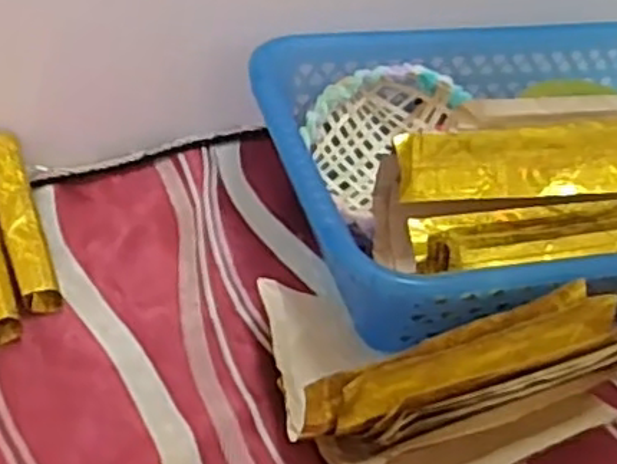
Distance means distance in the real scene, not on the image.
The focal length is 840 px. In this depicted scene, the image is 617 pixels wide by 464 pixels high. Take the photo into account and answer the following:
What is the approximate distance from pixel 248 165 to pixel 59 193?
126mm

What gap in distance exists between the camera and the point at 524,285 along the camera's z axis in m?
0.429

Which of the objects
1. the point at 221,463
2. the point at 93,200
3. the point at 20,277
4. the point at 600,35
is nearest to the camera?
the point at 221,463

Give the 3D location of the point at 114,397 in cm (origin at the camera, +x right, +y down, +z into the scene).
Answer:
(-10.0, 8.4, 42.8)

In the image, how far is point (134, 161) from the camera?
55.6 centimetres

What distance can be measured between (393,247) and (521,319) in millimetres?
107

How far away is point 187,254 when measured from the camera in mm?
507

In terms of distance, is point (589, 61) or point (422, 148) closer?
point (422, 148)

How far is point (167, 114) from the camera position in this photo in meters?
0.631

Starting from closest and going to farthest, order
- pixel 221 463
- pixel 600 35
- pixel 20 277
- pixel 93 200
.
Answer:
pixel 221 463
pixel 20 277
pixel 93 200
pixel 600 35

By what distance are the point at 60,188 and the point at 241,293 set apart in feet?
0.487

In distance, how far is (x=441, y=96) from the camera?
0.565 m

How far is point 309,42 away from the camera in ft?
1.800

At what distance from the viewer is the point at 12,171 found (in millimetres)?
501

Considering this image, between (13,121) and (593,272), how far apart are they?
40.1 centimetres

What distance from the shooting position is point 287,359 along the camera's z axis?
1.390ft

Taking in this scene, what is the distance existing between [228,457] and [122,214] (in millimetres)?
192

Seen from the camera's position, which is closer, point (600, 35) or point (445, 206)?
point (445, 206)

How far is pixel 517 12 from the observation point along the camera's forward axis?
0.640m

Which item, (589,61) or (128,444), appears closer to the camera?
(128,444)

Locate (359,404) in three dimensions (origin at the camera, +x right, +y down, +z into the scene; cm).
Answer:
(2.2, 7.5, 36.8)

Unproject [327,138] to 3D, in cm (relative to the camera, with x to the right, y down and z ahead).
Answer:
(1.2, -6.2, 55.8)

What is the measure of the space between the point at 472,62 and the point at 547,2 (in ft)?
0.315
